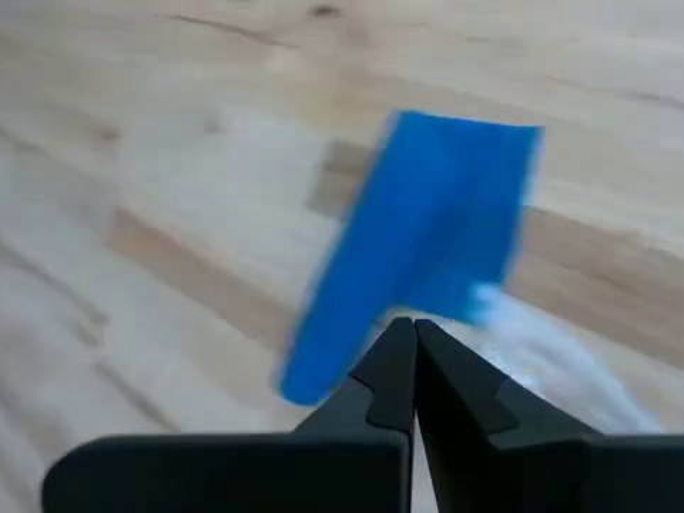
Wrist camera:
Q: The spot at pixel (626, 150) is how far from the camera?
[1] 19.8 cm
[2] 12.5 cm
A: 1
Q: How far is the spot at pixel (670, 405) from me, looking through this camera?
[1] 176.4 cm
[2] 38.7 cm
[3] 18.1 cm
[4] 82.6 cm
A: 3
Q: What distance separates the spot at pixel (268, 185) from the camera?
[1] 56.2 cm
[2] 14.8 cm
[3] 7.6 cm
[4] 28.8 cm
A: 4
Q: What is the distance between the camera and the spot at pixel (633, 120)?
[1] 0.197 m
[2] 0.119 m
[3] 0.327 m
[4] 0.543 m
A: 1
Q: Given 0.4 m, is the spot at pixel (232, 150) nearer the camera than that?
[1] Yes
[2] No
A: 1
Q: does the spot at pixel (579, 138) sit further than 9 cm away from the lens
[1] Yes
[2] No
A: 1
